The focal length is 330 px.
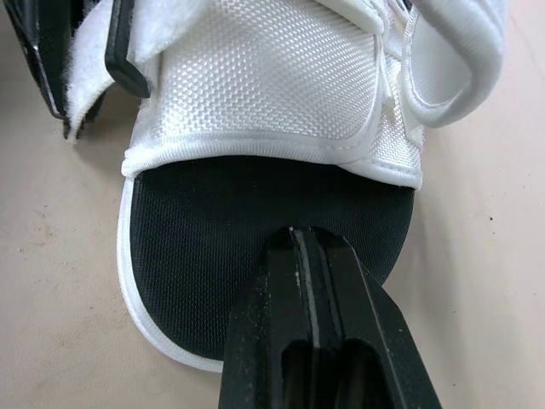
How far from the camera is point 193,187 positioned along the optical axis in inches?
3.44

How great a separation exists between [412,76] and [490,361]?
12.0 centimetres

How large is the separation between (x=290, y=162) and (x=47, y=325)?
80 millimetres

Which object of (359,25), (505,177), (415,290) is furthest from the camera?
(505,177)

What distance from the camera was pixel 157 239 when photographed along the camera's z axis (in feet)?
0.28

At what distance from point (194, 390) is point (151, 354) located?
0.052 feet

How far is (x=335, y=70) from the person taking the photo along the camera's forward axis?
0.297 ft

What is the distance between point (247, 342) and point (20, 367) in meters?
0.07

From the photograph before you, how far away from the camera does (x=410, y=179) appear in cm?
11.3

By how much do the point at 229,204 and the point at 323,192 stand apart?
0.099ft

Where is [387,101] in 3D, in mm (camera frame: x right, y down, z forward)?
(37, -34, 108)

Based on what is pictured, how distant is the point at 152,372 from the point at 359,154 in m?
0.09

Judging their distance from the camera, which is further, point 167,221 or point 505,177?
point 505,177

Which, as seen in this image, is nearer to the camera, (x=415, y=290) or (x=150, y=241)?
(x=150, y=241)

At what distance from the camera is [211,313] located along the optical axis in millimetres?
86

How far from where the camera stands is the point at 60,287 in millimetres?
93

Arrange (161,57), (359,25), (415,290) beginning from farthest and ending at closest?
(415,290)
(359,25)
(161,57)

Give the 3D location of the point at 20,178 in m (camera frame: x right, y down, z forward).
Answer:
(-0.078, -0.008, 0.101)

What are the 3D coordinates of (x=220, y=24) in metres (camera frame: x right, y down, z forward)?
(-0.012, -0.040, 0.073)

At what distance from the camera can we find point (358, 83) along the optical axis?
9.5cm

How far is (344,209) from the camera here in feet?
0.35

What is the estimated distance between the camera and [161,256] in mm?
84

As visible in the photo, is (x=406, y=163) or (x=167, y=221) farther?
(x=406, y=163)
